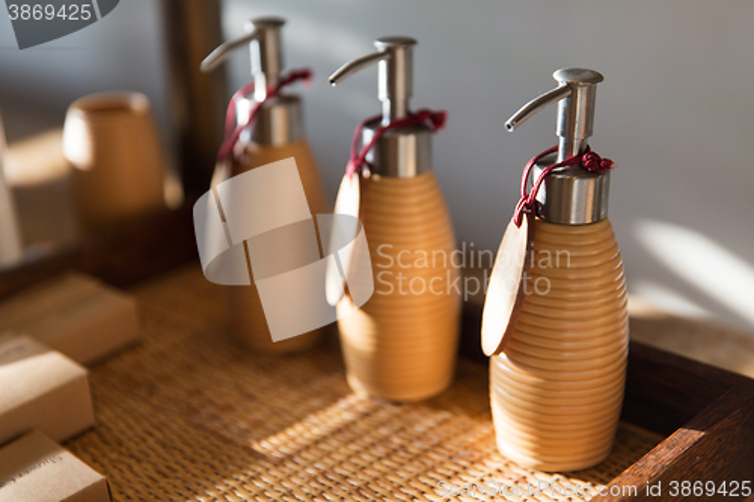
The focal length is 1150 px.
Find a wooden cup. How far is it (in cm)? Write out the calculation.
Pixel: (113, 157)
Opposite edges: (109, 92), (118, 220)
Size in the image = √((118 - 109)² + (220 - 92)²) = 128 px
Actual size ≈ 8.8 cm
Distance from the camera = focal length × actual size / size in the image = 1150 × 8.8 / 128 = 79.1 cm
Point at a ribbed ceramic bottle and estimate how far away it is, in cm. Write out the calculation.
Pixel: (561, 300)
Opposite edges: (552, 469), (573, 68)
Size in the image = √((573 - 552)² + (469 - 68)²) = 402 px
Actual size ≈ 18.9 cm
Distance from the camera = focal length × actual size / size in the image = 1150 × 18.9 / 402 = 54.1 cm
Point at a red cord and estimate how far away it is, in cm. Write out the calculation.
Pixel: (536, 187)
Opposite edges: (513, 213), (594, 153)
Size in the image = √((594 - 513)² + (213 - 153)²) = 101 px
Actual size ≈ 4.6 cm
Distance from the camera = focal length × actual size / size in the image = 1150 × 4.6 / 101 = 52.4 cm
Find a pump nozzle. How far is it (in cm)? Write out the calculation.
Pixel: (567, 109)
Opposite edges: (558, 160), (588, 70)
Size in the image = √((588 - 558)² + (160 - 70)²) = 95 px
Actual size ≈ 4.3 cm
Distance from the camera = focal length × actual size / size in the image = 1150 × 4.3 / 95 = 52.1 cm
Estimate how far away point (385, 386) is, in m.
0.630
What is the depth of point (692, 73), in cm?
59.6
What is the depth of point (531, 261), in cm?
53.8
